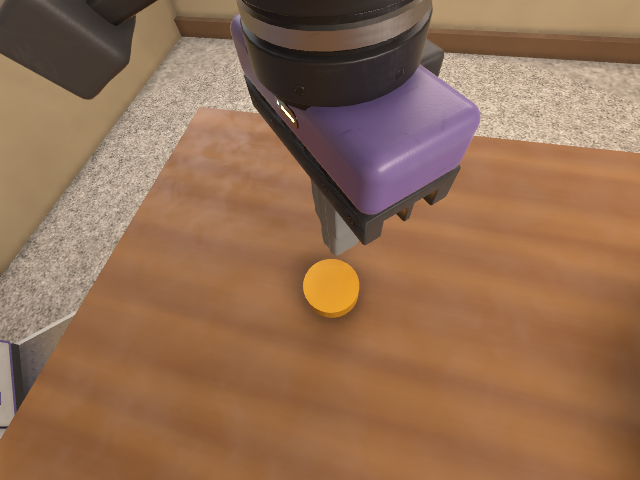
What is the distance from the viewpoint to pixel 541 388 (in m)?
0.223

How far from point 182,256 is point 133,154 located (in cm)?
148.4

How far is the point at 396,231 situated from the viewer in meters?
0.293

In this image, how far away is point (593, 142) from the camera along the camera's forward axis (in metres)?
1.297

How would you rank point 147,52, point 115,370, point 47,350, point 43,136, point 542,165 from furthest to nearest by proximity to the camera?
point 147,52, point 43,136, point 47,350, point 542,165, point 115,370

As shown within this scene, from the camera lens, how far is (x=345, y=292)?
0.250m

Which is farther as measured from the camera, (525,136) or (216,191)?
(525,136)

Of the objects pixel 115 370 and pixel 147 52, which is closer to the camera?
pixel 115 370

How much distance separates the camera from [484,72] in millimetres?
1562

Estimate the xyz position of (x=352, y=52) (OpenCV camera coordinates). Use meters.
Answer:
(0.009, -0.053, 0.084)

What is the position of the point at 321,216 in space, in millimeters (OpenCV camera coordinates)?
(1, -17, 210)

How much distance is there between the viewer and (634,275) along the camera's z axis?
10.08 inches

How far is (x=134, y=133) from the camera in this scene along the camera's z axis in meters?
1.546

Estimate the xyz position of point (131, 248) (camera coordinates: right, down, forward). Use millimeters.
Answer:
(-194, 9, 306)

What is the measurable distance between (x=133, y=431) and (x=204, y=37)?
7.554 ft

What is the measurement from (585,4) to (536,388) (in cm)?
198.4

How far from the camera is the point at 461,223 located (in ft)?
0.956

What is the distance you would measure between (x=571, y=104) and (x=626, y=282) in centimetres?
163.3

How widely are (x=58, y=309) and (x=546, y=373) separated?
58.07 inches

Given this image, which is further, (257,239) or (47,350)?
(47,350)

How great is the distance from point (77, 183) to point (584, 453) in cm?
184.8

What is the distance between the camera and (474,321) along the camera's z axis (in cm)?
24.8

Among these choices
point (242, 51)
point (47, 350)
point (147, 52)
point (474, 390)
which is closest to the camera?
point (242, 51)
